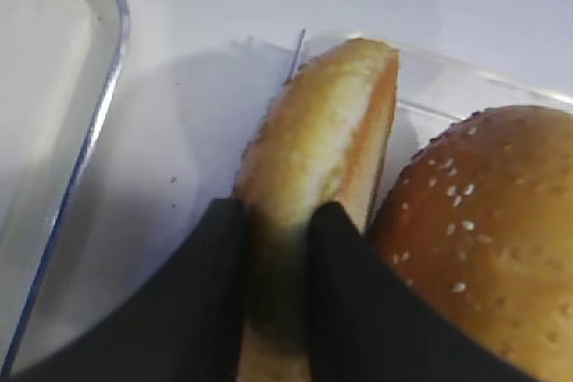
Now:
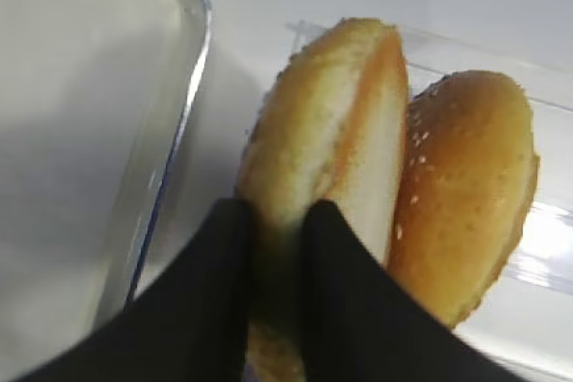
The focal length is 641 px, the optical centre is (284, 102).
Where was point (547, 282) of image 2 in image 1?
out of view
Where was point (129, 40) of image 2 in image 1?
[20, 52]
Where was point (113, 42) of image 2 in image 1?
out of view
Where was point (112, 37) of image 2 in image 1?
out of view
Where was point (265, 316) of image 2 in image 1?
on the gripper
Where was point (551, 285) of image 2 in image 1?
out of view
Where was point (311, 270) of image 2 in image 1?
on the gripper
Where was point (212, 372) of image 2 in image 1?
on the gripper
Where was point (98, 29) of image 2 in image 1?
out of view
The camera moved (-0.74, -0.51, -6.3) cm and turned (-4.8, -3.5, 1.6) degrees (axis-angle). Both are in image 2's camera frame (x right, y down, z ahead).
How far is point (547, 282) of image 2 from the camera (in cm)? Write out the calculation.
Match in image 1: out of view, so can't triangulate
Depth ≈ 27.7 cm
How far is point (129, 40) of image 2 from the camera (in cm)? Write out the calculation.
Match in image 1: (20, 52)
Lens distortion: small
With the camera's turn undone = (20, 52) rotated by (4.8, 3.5, -1.6) degrees = (60, 6)
Parallax in x = 60 − 129 = -69 px
Pixels from centre = 60 − 284 = -224 px
Depth = (focal length × move right − pixels from centre × move ahead) / parallax = (641 × (-0.74) − (-224) × (-6.3)) / (-69) = (-474.34 − 1411.2) / (-69) = -1885.54 / (-69) = 27.3 cm
